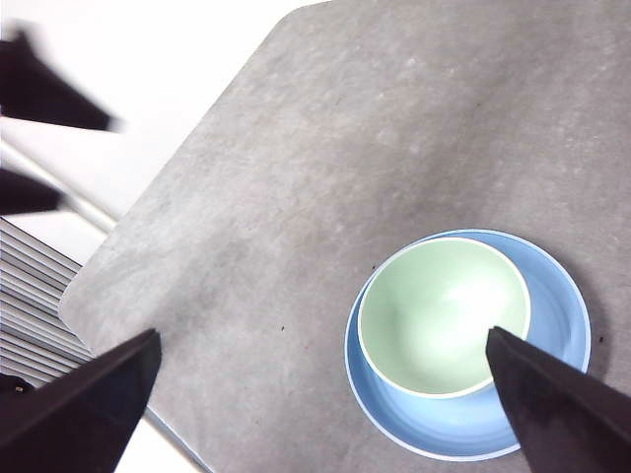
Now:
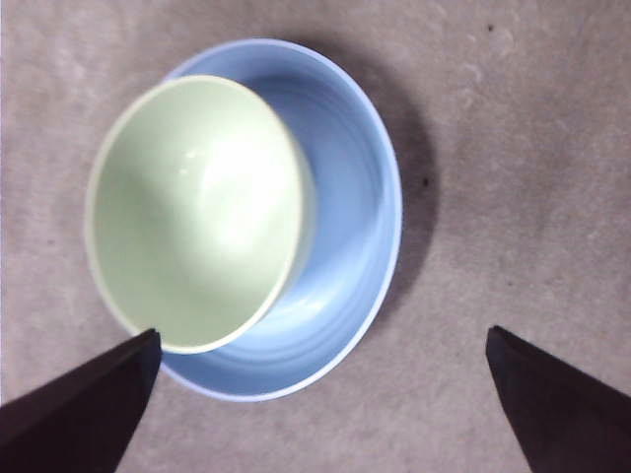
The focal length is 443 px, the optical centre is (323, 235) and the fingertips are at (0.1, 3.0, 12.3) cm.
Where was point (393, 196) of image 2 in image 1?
[583, 336]
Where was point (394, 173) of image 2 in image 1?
[587, 320]
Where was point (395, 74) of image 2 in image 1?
[582, 269]
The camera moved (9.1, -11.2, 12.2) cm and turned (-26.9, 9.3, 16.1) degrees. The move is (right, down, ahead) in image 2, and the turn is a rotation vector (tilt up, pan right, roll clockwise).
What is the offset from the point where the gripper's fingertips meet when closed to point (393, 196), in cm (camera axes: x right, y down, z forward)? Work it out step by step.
Match in image 1: (583, 336)
Lens distortion: small
Corrected for the turn = (583, 336) rotated by (26.9, -9.3, -16.1) degrees = (490, 62)
Shift in y = 62 - 196 = -134 px
Pixels from centre = 62 - 235 = -173 px
Depth = (focal length * move down - pixels from centre * move ahead) / shift = (443 * (-11.2) - (-173) * 12.2) / (-134) = (-4961.6 - (-2110.6)) / (-134) = -2851 / (-134) = 21.3 cm
Right of the camera = (x - centre x) * depth / focal length = (393 - 323) * 21.3 / 443 = 3.4 cm
Down from the camera = (y - centre y) * depth / focal length = (196 - 235) * 21.3 / 443 = -1.9 cm
Offset = (right, down, depth) - fingertips = (3.4, -1.9, 21.3) - (0.1, 3.0, 12.3) = (3.3, -4.9, 9.0) cm
Between the fingers? no
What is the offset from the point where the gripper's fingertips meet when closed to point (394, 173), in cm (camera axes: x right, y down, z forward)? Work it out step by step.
Match in image 1: (587, 320)
Lens distortion: small
Corrected for the turn = (587, 320) rotated by (26.9, -9.3, -16.1) degrees = (493, 45)
Shift in y = 45 - 173 = -128 px
Pixels from centre = 45 - 235 = -190 px
Depth = (focal length * move down - pixels from centre * move ahead) / shift = (443 * (-11.2) - (-190) * 12.2) / (-128) = (-4961.6 - (-2318)) / (-128) = -2643.6 / (-128) = 20.7 cm
Right of the camera = (x - centre x) * depth / focal length = (394 - 323) * 20.7 / 443 = 3.3 cm
Down from the camera = (y - centre y) * depth / focal length = (173 - 235) * 20.7 / 443 = -2.9 cm
Offset = (right, down, depth) - fingertips = (3.3, -2.9, 20.7) - (0.1, 3.0, 12.3) = (3.2, -5.9, 8.4) cm
Between the fingers? no
